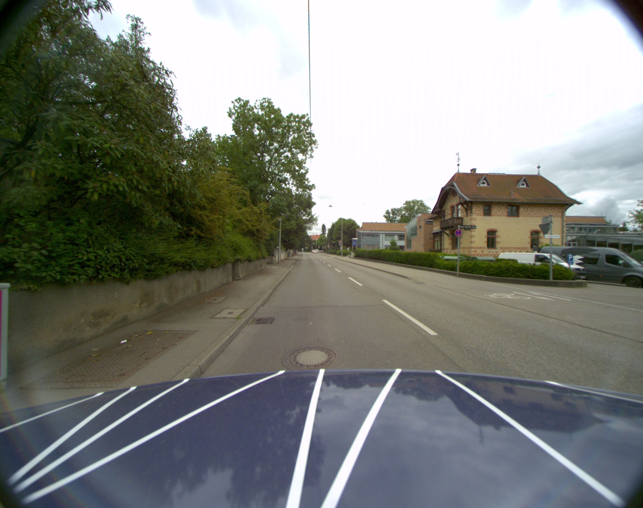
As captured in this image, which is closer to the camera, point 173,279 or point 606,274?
point 173,279

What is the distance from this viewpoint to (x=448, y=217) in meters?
26.9

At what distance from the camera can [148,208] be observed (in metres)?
4.42

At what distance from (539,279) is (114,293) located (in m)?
15.1

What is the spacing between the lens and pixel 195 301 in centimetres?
674

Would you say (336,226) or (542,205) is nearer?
(542,205)

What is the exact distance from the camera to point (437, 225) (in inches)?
1325

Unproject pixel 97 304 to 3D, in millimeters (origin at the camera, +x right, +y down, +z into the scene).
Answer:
(-3662, 779, 3672)

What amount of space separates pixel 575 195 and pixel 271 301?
35.3 m

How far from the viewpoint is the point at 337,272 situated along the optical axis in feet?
43.4

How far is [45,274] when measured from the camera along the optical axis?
2.88 metres

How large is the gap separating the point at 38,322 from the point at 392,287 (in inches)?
341

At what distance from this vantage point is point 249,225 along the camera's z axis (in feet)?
43.3

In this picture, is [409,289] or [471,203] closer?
[409,289]

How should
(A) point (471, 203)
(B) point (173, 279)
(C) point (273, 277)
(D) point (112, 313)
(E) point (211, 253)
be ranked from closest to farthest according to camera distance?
(D) point (112, 313) → (B) point (173, 279) → (E) point (211, 253) → (C) point (273, 277) → (A) point (471, 203)

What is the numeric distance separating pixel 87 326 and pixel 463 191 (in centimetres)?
2941

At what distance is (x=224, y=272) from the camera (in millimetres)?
9018

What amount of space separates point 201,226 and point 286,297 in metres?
3.68

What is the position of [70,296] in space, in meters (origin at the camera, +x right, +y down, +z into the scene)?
(-3.64, 0.58, 3.26)

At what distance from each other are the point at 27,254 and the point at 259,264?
12.7 m

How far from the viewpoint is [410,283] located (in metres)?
10.2

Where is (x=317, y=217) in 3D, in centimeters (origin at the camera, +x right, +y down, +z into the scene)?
(-86, -655, 3812)

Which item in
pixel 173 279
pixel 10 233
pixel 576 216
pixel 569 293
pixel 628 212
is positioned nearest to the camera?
pixel 10 233
